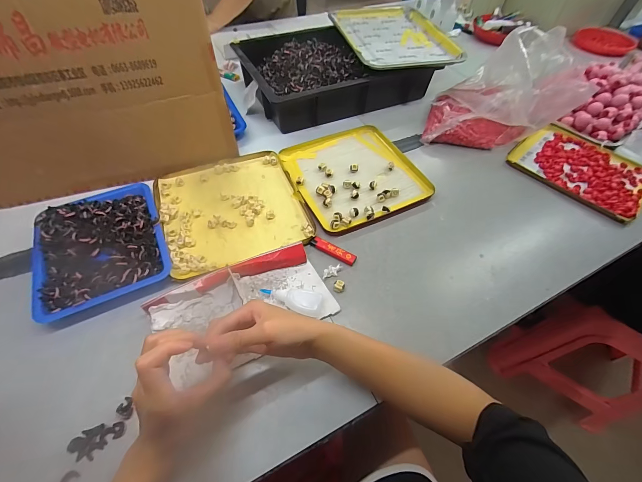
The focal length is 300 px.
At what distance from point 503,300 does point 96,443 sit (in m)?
0.552

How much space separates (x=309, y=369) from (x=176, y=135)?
46.3 cm

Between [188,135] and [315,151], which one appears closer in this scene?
[188,135]

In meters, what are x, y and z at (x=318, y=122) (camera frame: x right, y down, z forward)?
(-0.005, -0.265, 0.669)

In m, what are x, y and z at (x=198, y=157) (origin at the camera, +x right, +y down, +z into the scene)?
(-0.235, -0.161, 0.574)

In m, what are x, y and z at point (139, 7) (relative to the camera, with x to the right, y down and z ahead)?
(-0.257, -0.331, 0.422)

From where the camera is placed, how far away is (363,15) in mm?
837

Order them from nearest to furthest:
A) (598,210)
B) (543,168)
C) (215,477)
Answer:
(215,477) → (598,210) → (543,168)

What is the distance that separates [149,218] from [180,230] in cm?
4.9

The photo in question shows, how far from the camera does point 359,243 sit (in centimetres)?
50.4

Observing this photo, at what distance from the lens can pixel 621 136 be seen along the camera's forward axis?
0.647m

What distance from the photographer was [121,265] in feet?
1.455

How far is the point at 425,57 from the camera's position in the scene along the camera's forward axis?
0.709 m

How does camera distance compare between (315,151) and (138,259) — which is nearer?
(138,259)

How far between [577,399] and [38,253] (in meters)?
1.434

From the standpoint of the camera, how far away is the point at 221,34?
0.950 metres

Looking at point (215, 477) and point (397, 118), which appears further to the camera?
point (397, 118)

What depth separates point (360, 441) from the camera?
27.46 inches

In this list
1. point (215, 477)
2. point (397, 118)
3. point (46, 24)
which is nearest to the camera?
point (215, 477)

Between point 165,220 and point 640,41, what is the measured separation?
1.494 meters

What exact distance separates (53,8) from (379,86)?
566mm

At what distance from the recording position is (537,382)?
1.059 metres

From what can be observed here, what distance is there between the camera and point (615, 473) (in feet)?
3.183
